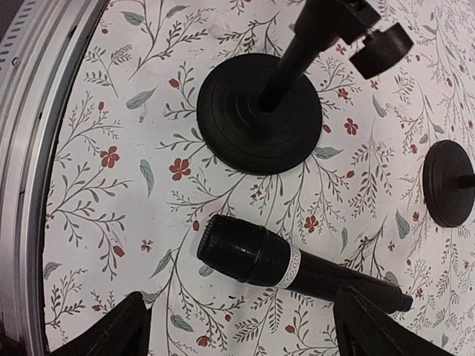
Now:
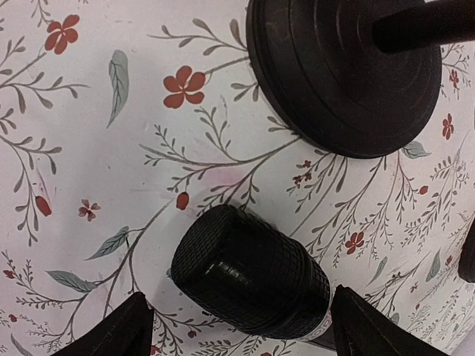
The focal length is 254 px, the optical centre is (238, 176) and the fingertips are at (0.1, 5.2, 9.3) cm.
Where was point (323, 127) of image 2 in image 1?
[250, 163]
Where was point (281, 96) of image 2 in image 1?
[224, 157]
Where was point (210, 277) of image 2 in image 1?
[209, 249]
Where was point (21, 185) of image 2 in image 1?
[102, 243]
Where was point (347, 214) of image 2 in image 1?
[295, 207]
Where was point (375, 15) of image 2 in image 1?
[257, 94]
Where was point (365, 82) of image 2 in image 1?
[262, 132]
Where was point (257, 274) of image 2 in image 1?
[231, 242]
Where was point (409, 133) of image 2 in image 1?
[308, 144]
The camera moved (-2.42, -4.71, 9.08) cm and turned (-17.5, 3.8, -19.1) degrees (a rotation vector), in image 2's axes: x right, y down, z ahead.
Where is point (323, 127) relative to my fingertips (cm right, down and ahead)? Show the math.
Match in image 1: (250, 163)
Lens distortion: small
With the camera's turn undone = (250, 163) rotated by (17.5, -3.8, 19.1) degrees = (251, 85)
Shift in x = 251 - 323 = -72 px
Pixels from centre = 251 - 238 = 13 px
Depth = (focal length × move right - pixels from centre × move ahead) / shift = (254 × (-2.42) - 13 × 9.08) / (-72) = (-614.68 - 118.04) / (-72) = -732.72 / (-72) = 10.2 cm
Right of the camera ≈ 3.6 cm
Down from the camera ≈ -2.1 cm
From the fingertips = (right, down, depth) - fingertips = (3.6, -2.1, 10.2) - (0.1, 5.2, 9.3) = (3.5, -7.3, 0.9) cm
Is that point where the fingertips would close? no
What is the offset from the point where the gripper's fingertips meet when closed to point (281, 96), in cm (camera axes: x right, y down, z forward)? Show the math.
Match in image 1: (224, 157)
Lens distortion: small
With the camera's turn undone = (224, 157) rotated by (17.5, -3.8, 19.1) degrees = (227, 69)
Shift in x = 227 - 281 = -54 px
Pixels from centre = 227 - 238 = -11 px
Depth = (focal length × move right - pixels from centre × move ahead) / shift = (254 × (-2.42) - (-11) × 9.08) / (-54) = (-614.68 - (-99.88)) / (-54) = -514.8 / (-54) = 9.5 cm
Right of the camera ≈ 1.7 cm
Down from the camera ≈ -3.2 cm
From the fingertips = (right, down, depth) - fingertips = (1.7, -3.2, 9.5) - (0.1, 5.2, 9.3) = (1.6, -8.4, 0.2) cm
Is that point where the fingertips would close? no
